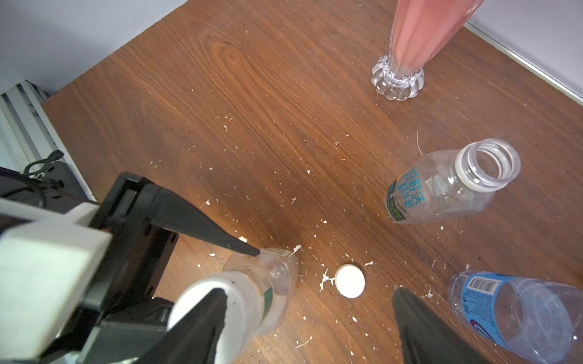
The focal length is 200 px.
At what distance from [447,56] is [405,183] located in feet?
1.098

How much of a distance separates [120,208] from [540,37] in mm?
604

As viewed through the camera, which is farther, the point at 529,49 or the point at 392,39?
the point at 529,49

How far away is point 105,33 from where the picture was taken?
411 millimetres

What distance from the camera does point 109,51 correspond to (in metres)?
0.430

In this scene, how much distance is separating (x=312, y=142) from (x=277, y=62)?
0.577 ft

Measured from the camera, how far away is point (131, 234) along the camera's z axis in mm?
126

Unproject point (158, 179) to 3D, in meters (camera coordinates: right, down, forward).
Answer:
(-0.236, -0.007, 0.336)

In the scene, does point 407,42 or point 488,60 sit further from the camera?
point 488,60

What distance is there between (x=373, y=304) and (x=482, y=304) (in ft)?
0.397

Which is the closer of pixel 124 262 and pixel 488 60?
pixel 124 262

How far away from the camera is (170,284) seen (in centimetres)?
29.4

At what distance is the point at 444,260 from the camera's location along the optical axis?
0.302 m

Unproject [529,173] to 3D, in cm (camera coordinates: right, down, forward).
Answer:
(38.2, -1.6, 34.1)

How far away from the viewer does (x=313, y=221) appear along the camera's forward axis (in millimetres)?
318

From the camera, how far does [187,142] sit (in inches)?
13.94

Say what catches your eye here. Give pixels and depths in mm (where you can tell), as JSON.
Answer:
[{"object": "blue-labelled bottle", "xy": [517, 317], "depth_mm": 175}, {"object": "loose white cap", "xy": [350, 281], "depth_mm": 290}, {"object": "dark-labelled bottle", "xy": [441, 188], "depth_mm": 194}, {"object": "squarish bottle", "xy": [274, 277]}]

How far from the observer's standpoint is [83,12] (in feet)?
1.231
